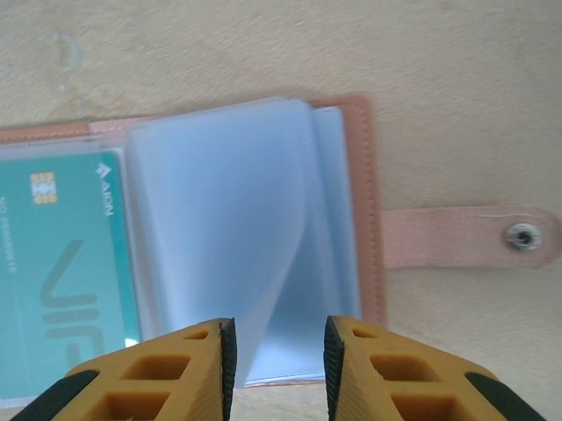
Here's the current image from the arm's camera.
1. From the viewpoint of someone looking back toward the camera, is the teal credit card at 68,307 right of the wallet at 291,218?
Yes.
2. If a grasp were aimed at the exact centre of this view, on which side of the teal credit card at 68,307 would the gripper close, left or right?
Right.
